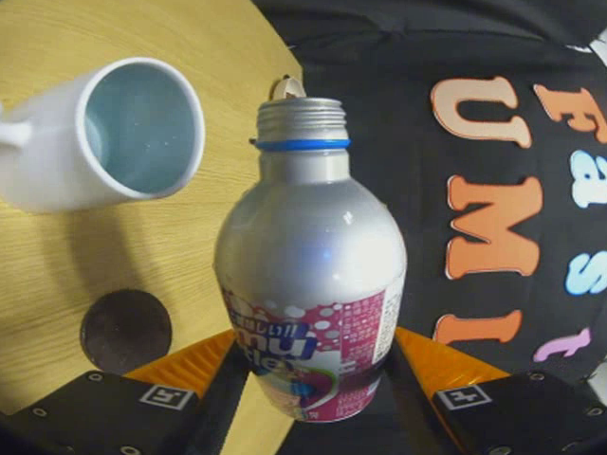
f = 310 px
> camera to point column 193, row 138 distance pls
approximately 14.2 centimeters
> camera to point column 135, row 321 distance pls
approximately 20.6 centimeters
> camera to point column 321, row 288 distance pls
approximately 8.5 centimeters
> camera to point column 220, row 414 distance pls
approximately 8.2 centimeters
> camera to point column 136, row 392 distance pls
approximately 7.1 centimeters
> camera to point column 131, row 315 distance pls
approximately 20.4 centimeters
